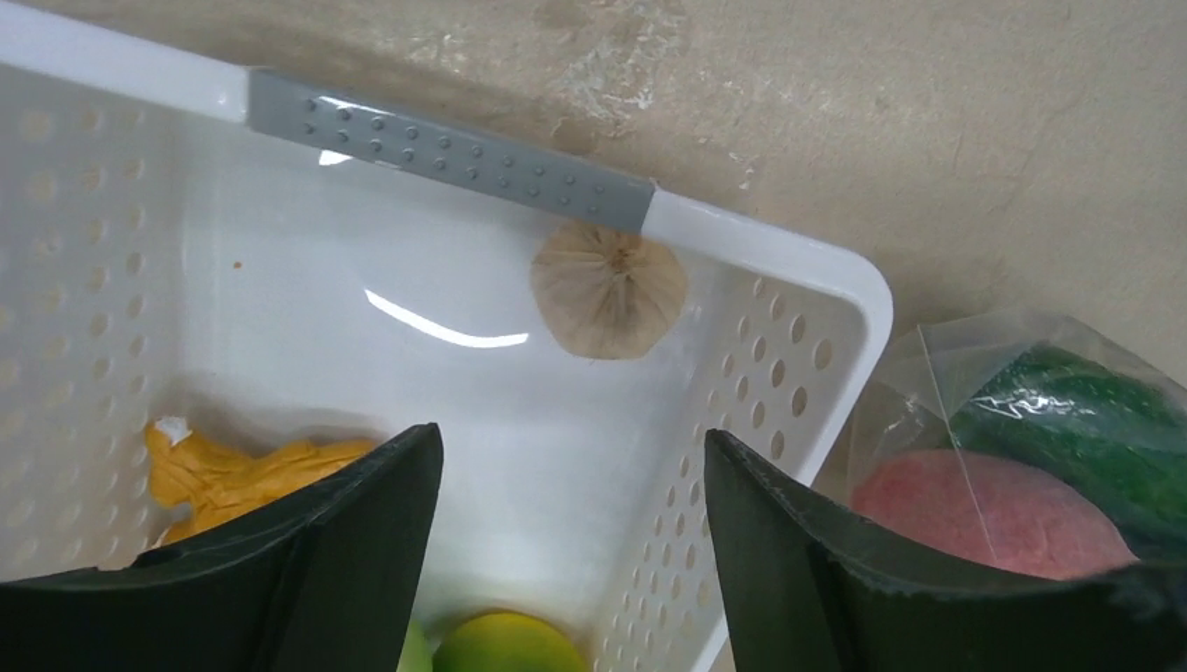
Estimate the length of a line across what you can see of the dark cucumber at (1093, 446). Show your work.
Physical span ≈ 3.6 cm
Opposite edges: (1070, 485), (1134, 380)
Apparent span = √((1134 - 1070)² + (485 - 380)²) = 123 px
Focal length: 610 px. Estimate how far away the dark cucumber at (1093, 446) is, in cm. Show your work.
Distance = focal length × physical span / apparent span = 610 × 3.6 / 123 = 17.9 cm
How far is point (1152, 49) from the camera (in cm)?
20.1
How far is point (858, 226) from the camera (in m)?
0.221
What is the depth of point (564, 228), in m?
0.205
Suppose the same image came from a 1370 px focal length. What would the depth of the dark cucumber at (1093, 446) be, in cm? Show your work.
Distance = focal length × physical span / apparent span = 1370 × 3.6 / 123 = 40.1 cm
